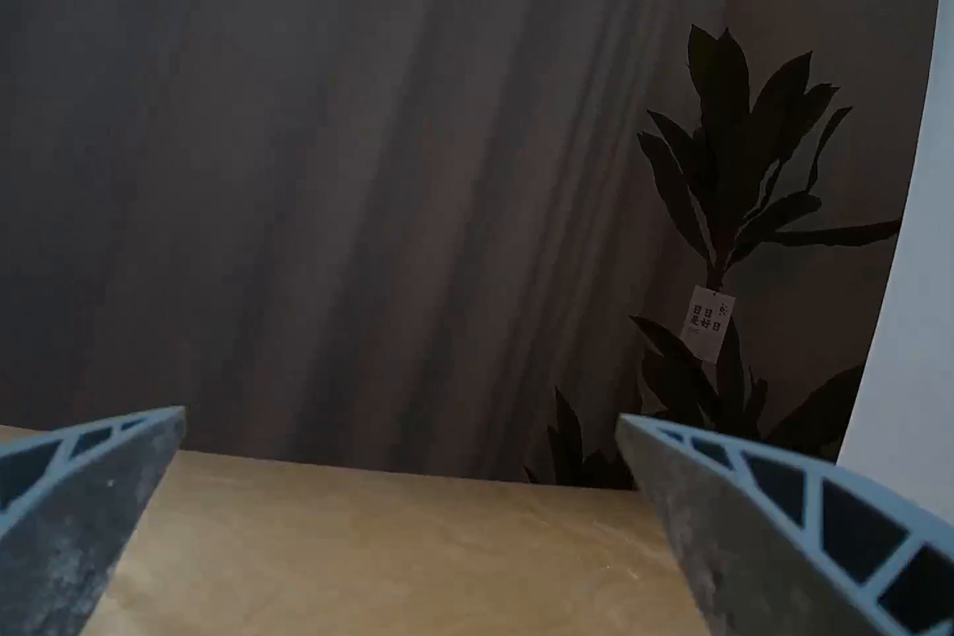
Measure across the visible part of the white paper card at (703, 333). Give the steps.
True size ~ 12.4 cm
Opposite edges: (696, 356), (716, 292)
Size in pixels = sqrt((716 - 696)**2 + (356 - 292)**2) = 67 px
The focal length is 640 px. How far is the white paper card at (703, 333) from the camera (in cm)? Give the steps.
Depth = focal length * true size / size in pixels = 640 * 12.4 / 67 = 118.4 cm
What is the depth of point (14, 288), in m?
0.84
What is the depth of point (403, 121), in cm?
108.3
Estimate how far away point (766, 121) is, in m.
1.08
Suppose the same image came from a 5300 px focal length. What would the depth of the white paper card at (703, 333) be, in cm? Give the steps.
Depth = focal length * true size / size in pixels = 5300 * 12.4 / 67 = 980.9 cm
